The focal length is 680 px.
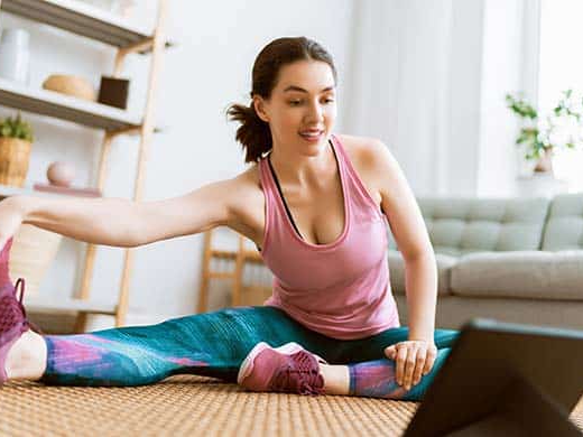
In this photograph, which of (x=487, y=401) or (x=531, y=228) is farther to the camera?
(x=531, y=228)

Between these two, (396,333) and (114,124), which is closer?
(396,333)

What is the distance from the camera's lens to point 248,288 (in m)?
3.46

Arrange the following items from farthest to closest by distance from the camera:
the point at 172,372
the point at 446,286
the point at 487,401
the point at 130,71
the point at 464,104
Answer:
the point at 464,104, the point at 130,71, the point at 446,286, the point at 172,372, the point at 487,401

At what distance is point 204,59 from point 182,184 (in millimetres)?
659

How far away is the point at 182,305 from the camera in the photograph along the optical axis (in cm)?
327

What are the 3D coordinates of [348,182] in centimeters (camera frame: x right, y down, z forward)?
(11, -7, 132)

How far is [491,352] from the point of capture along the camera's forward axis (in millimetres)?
617

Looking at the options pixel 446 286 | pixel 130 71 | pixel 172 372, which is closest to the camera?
pixel 172 372

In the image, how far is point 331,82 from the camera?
1249mm

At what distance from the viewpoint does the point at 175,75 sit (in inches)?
130

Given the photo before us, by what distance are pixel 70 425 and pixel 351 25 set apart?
3855 mm

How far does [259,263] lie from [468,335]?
9.62 feet

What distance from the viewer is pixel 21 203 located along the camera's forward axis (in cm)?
100

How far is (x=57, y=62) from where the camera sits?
287cm

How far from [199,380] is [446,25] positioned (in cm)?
309

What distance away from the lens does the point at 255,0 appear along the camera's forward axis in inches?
146

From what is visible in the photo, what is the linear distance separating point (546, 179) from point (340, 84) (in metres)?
1.44

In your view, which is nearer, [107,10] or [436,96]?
[107,10]

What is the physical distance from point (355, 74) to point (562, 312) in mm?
2453

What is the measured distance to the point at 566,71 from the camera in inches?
144

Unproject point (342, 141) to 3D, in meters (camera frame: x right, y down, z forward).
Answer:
(0.10, -0.16, 1.40)

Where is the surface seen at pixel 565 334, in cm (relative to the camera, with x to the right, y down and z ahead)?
(26, 11, 65)
